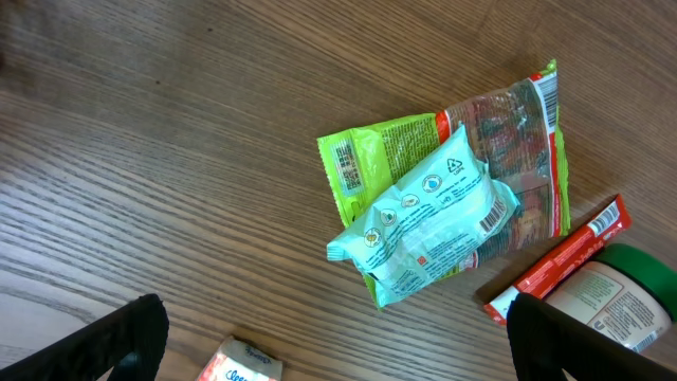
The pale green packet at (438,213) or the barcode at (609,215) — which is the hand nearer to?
The pale green packet.

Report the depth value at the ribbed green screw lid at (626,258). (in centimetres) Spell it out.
Twenty-eight centimetres.

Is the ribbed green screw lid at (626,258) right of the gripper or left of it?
Right.

